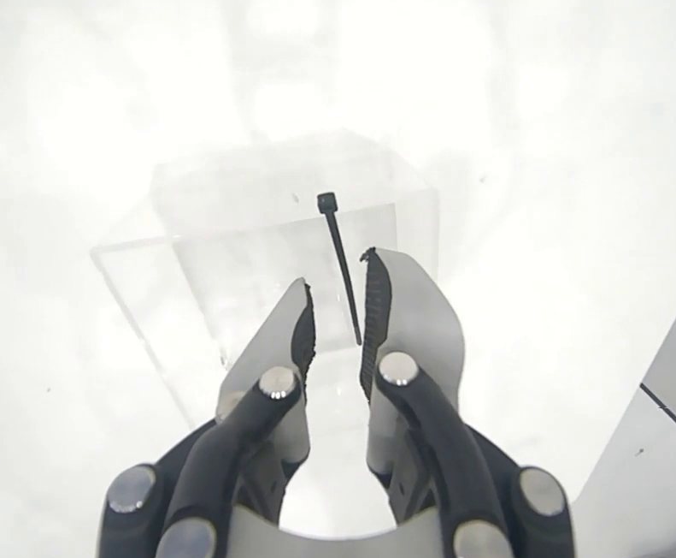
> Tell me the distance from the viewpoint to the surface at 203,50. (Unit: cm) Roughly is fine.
about 12 centimeters
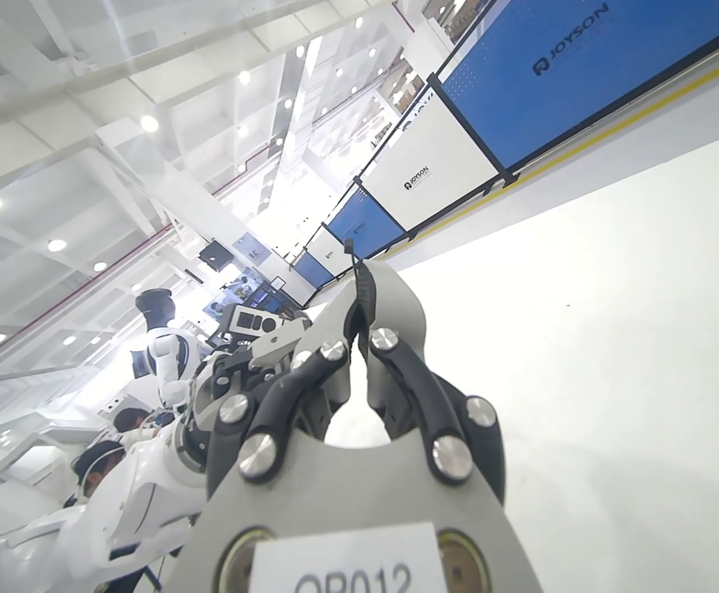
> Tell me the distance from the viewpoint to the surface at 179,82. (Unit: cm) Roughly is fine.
about 306 centimeters
